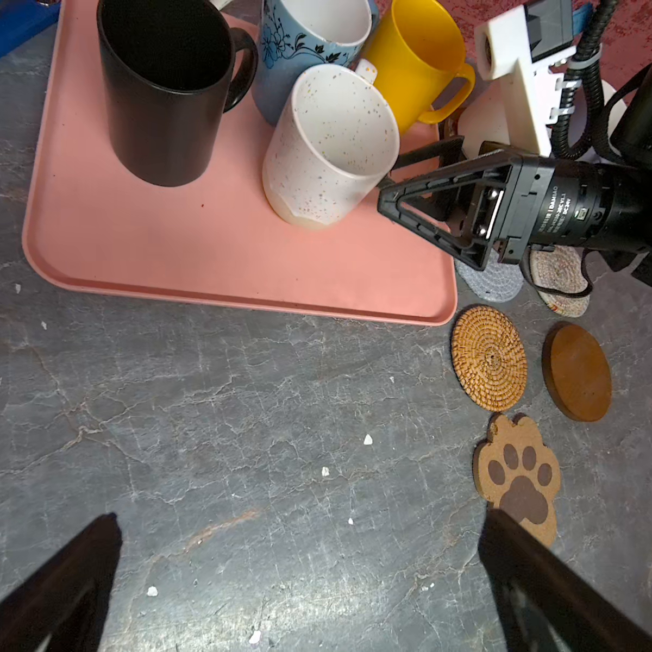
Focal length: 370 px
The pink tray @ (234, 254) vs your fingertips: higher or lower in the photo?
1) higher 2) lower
1)
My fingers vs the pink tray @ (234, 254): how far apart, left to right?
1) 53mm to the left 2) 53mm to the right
1)
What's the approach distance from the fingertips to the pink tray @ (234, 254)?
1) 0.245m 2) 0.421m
1)
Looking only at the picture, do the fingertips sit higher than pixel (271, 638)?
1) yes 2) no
1)
